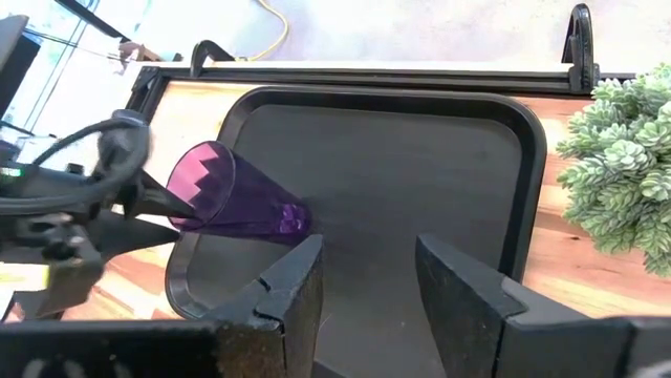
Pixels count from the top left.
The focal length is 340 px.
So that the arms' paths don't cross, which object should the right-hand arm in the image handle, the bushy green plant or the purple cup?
The bushy green plant.
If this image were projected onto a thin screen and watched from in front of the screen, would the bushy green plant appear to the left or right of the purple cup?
Right.
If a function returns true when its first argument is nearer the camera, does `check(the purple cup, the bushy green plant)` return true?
No.
